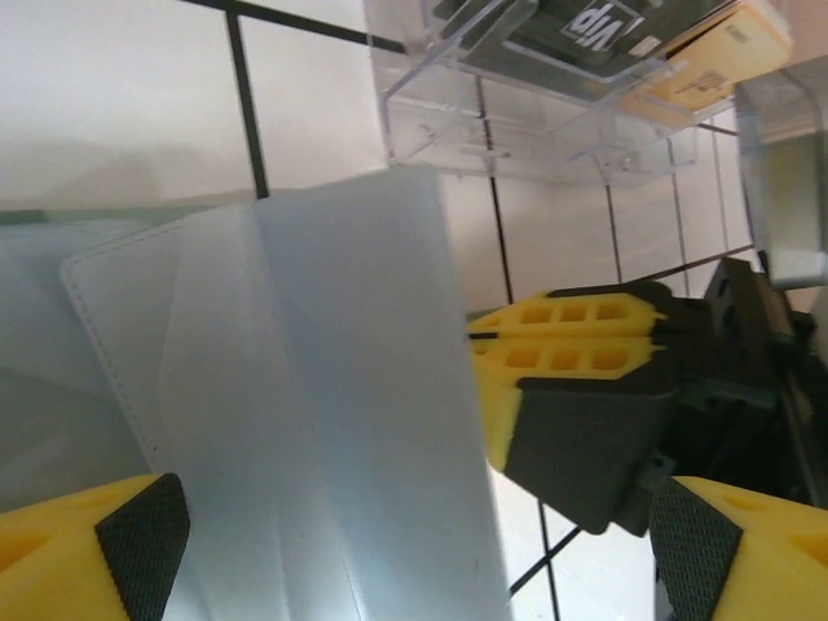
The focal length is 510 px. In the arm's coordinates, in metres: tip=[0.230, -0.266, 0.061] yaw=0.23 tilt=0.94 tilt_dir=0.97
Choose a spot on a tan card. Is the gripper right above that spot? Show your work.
Tan card: pixel (718, 58)
Going straight down, the gripper lands at: (293, 468)
Offset right in the image ≈ 0.162 m
Offset up in the image ≈ 0.153 m
Image right, in the arm's axes = (cos(yaw), sin(yaw)) = (cos(0.23), sin(0.23)) = (0.974, 0.228)
Image up, in the arm's axes = (-sin(yaw), cos(yaw)) = (-0.228, 0.974)
Move = offset right × image right + offset up × image up = 0.162 × (0.974, 0.228) + 0.153 × (-0.228, 0.974) = (0.123, 0.186) m
Goal = tip + move = (0.230, -0.266) + (0.123, 0.186) = (0.353, -0.080) m
Length of the move = √(0.123² + 0.186²) = 0.223 m
Lined up (within 0.02 m)? 0.223 ≥ 0.02, so no
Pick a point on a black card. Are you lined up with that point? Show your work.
Black card: pixel (602, 29)
Going straight down, the gripper lands at: (293, 468)
Offset right in the image ≈ 0.079 m
Offset up in the image ≈ 0.130 m
Image right, in the arm's axes = (cos(yaw), sin(yaw)) = (cos(0.23), sin(0.23)) = (0.974, 0.228)
Image up, in the arm's axes = (-sin(yaw), cos(yaw)) = (-0.228, 0.974)
Move = offset right × image right + offset up × image up = 0.079 × (0.974, 0.228) + 0.130 × (-0.228, 0.974) = (0.047, 0.145) m
Goal = tip + move = (0.230, -0.266) + (0.047, 0.145) = (0.277, -0.121) m
Length of the move = √(0.047² + 0.145²) = 0.152 m
Lined up (within 0.02 m)? 0.152 ≥ 0.02, so no
